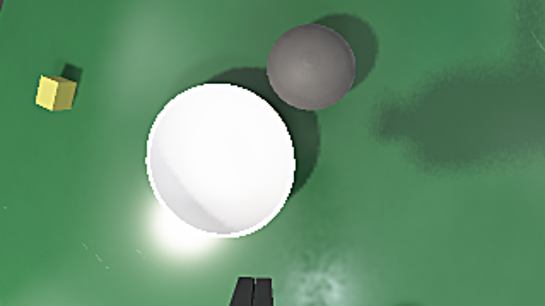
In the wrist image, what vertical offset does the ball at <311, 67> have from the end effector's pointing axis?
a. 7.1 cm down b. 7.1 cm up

b

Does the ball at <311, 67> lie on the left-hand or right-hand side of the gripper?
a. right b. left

a

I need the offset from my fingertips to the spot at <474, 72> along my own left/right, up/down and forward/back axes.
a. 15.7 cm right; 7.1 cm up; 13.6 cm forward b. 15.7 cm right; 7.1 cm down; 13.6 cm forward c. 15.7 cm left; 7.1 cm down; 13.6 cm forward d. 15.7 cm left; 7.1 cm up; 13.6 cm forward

a

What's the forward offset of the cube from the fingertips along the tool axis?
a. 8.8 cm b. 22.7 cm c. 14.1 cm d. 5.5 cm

c

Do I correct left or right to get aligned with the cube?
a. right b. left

b

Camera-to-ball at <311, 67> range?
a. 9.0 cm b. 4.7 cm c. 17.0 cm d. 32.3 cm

c

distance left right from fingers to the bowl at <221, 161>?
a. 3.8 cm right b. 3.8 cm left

b

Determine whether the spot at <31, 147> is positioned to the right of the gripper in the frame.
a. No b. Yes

a

